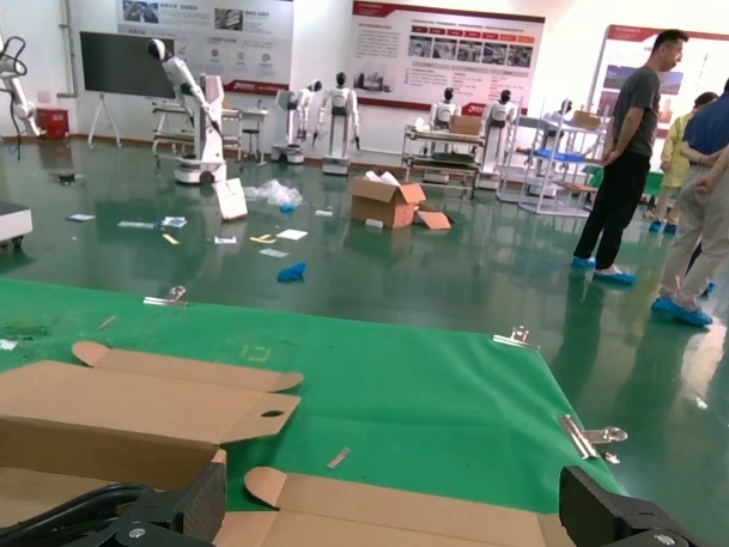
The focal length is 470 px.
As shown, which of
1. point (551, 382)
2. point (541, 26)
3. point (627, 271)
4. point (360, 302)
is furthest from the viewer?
point (541, 26)

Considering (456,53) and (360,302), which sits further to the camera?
(456,53)

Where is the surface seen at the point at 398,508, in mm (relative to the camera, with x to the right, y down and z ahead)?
(31, 217, 430)

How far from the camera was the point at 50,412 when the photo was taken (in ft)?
1.43

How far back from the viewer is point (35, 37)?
5.65m

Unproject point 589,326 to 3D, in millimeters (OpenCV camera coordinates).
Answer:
(1313, 308, 2720)

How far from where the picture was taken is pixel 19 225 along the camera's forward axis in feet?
9.43

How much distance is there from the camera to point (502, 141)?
583.1 cm

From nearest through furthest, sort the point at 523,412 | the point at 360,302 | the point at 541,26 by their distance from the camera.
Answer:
the point at 523,412
the point at 360,302
the point at 541,26

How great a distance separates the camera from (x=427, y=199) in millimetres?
5606

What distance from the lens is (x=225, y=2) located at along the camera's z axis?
18.218 feet

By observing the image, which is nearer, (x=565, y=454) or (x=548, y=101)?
(x=565, y=454)

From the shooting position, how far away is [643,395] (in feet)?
6.77

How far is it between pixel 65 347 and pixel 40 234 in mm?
3272

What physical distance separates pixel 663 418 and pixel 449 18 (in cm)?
513.2

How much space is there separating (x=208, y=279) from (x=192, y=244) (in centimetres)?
70.4

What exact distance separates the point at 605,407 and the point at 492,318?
0.88 metres

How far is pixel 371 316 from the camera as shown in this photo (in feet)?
8.70

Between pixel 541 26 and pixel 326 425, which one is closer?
pixel 326 425

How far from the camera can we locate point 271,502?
420 mm

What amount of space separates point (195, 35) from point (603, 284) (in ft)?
17.55

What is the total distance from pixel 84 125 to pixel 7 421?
6.89 metres

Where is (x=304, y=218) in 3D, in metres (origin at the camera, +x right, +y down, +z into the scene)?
(-0.560, -0.515, 4.410)
